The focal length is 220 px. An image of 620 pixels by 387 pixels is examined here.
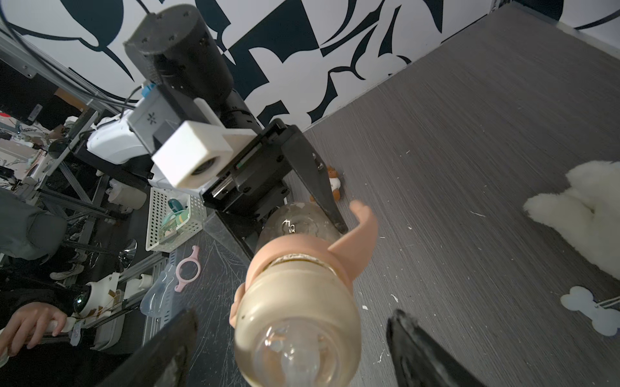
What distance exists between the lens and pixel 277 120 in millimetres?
193

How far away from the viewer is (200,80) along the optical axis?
189mm

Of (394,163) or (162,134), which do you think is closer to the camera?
(162,134)

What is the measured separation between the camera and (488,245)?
380 mm

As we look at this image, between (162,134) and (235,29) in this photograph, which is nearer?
(162,134)

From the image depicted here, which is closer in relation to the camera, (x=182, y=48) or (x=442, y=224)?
(x=182, y=48)

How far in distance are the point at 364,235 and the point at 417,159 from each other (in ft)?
1.476

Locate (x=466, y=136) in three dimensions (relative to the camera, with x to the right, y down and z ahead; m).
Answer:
(0.362, -0.119, 0.468)

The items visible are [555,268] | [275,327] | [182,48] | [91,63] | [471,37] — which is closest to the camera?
[275,327]

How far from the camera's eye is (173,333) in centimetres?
7.7

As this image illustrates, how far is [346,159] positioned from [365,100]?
0.623 feet

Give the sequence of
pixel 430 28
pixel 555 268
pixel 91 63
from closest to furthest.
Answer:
pixel 555 268 < pixel 91 63 < pixel 430 28

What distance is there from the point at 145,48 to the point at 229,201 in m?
0.131

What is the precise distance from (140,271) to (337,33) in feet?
3.262

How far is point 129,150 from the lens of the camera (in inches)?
13.96

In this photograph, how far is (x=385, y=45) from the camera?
0.637 meters

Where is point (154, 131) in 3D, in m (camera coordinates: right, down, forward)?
(-0.078, -0.032, 0.117)

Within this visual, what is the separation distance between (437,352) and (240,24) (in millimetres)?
640

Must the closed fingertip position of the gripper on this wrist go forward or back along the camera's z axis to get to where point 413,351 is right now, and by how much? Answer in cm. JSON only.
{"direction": "back", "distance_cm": 1.9}

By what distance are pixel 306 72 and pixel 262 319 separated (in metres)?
0.672

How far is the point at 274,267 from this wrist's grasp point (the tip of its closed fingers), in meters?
0.024

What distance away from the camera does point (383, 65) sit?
2.229 feet

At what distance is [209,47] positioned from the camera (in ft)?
0.591

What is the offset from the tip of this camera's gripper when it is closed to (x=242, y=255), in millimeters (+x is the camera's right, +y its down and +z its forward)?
(-48, -3, 89)

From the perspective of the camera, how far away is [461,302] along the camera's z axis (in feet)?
1.206

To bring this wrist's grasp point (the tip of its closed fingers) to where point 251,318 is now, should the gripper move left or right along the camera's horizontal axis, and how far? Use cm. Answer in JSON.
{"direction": "left", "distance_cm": 2.0}

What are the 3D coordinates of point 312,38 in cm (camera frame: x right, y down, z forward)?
(3.7, -38.8, 57.6)
